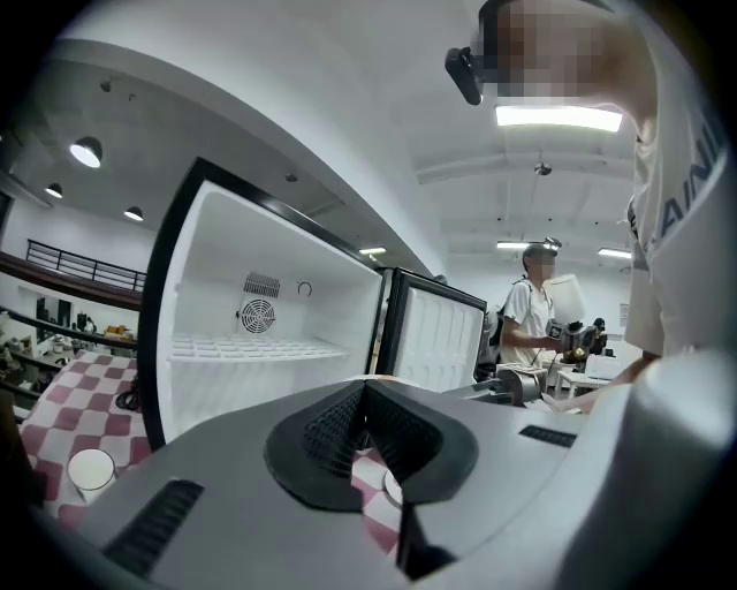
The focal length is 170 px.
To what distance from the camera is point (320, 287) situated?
50.2cm

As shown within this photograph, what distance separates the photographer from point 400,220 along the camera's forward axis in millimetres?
2080

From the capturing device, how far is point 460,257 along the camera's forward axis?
4.124 m

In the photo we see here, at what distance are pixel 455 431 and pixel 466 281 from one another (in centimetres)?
463.7

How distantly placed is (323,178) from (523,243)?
3.481 metres

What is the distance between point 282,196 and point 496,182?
3597 millimetres

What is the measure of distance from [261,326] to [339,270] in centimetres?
22.8

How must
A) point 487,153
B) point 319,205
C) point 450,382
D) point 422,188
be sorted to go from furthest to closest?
1. point 319,205
2. point 422,188
3. point 487,153
4. point 450,382

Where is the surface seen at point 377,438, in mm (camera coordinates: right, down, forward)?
(8, 86, 87)

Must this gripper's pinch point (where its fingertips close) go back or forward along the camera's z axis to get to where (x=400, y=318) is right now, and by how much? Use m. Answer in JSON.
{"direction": "forward", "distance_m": 0.277}

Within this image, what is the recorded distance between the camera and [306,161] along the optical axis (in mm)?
1069

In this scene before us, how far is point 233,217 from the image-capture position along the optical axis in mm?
176

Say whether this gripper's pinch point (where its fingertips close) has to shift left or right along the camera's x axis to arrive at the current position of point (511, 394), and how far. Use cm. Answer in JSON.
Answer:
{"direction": "right", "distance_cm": 18.1}

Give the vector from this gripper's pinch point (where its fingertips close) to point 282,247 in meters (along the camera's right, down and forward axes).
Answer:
(-0.146, -0.136, 0.164)

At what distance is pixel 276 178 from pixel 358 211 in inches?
69.52

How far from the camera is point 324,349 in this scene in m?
0.382

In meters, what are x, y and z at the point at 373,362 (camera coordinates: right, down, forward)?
(0.022, 0.158, 0.395)

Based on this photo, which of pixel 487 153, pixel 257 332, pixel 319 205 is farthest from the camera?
pixel 319 205

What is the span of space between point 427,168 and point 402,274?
2.810 meters

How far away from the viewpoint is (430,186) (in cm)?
253.0

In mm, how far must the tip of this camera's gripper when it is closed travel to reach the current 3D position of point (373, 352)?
299

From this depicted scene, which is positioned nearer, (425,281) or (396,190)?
(425,281)

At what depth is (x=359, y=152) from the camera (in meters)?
1.380

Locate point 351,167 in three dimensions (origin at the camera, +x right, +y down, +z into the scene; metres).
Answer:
(-0.109, -1.117, 1.316)

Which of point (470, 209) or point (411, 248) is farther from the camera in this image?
point (470, 209)

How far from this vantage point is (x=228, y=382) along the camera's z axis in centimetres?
32.0
